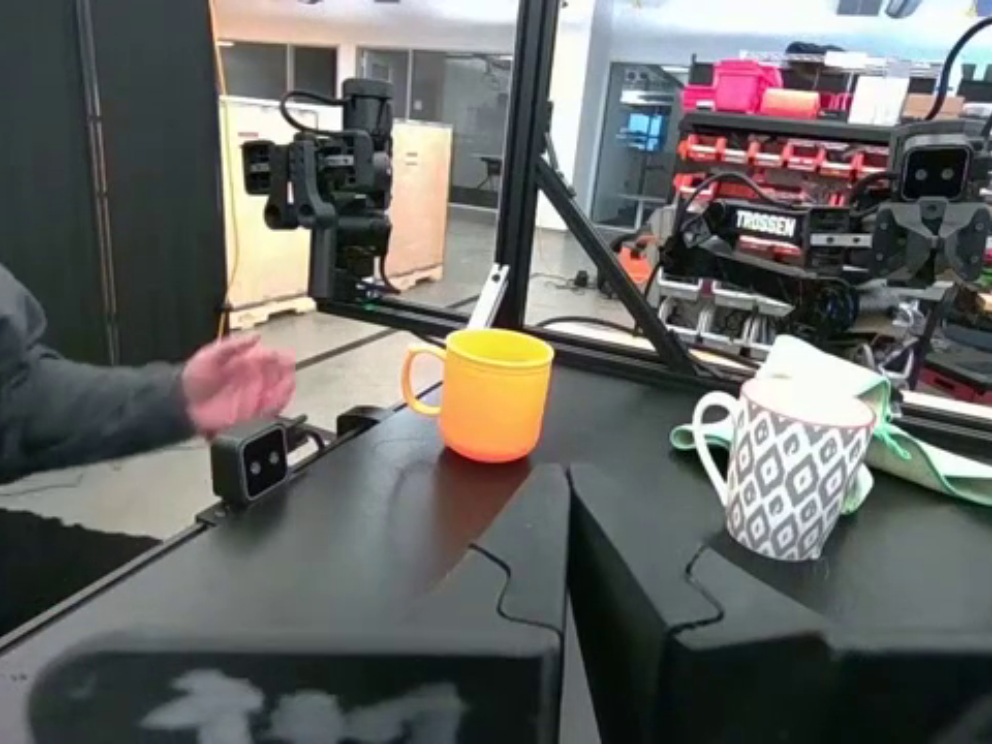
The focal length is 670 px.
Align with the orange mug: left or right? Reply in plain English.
Should be left.
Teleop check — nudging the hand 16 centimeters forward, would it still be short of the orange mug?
Yes
